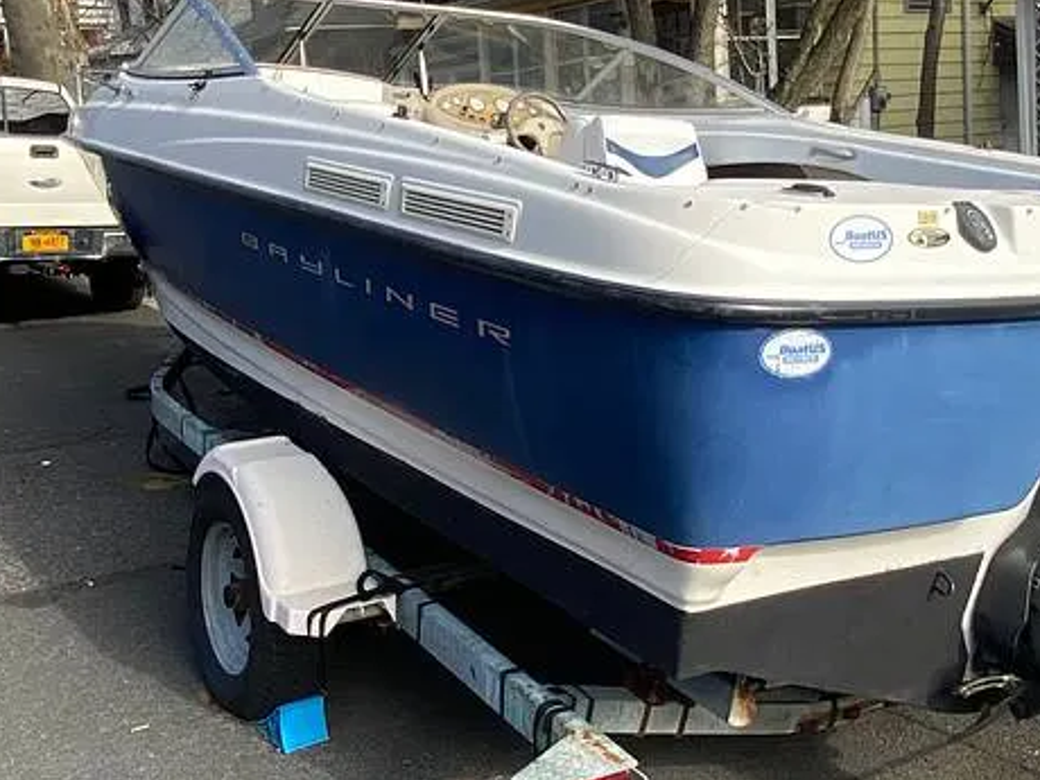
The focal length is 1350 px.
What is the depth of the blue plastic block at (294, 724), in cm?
356.4
